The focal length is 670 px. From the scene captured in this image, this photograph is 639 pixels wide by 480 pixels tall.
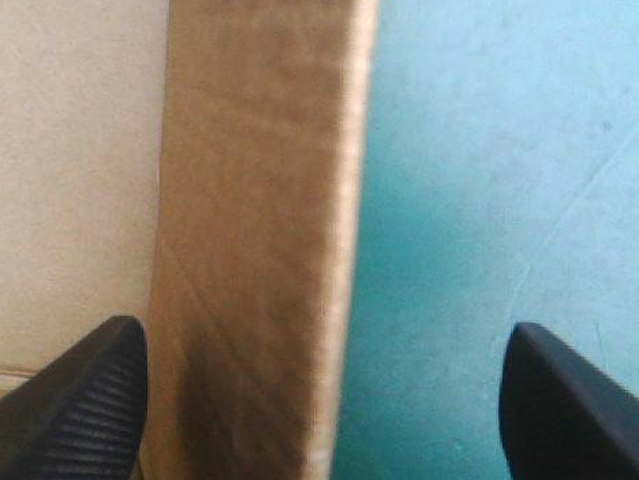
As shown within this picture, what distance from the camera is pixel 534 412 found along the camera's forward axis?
0.11 meters

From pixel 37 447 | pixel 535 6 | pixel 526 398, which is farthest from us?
pixel 535 6

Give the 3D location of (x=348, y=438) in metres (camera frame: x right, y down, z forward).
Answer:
(0.008, 0.054, 0.192)

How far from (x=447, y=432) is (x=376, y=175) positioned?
0.07 meters

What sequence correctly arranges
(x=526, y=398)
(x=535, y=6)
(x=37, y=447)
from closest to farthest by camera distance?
1. (x=37, y=447)
2. (x=526, y=398)
3. (x=535, y=6)

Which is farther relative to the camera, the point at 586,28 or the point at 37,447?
the point at 586,28

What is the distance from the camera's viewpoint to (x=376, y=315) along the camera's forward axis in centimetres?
18.4

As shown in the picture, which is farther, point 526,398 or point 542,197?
point 542,197

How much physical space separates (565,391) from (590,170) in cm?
9.3

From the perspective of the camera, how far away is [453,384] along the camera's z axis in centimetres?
18.8

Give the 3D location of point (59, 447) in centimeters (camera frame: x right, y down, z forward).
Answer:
(-3.3, 2.6, 8.8)

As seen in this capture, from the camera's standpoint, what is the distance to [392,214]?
17.7cm

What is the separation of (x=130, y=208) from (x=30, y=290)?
0.116 ft

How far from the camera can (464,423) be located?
0.19 m

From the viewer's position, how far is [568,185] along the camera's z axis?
0.17 metres

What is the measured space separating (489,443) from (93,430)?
125 mm

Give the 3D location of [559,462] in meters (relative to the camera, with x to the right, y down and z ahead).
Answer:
(0.034, 0.031, 0.100)

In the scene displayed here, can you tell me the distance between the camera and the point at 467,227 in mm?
178

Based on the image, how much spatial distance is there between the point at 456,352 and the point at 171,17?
11.4 cm

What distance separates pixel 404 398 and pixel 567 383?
0.10 m

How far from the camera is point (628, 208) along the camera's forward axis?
0.576 ft

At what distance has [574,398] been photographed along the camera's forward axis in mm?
95

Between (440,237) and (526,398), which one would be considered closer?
(526,398)
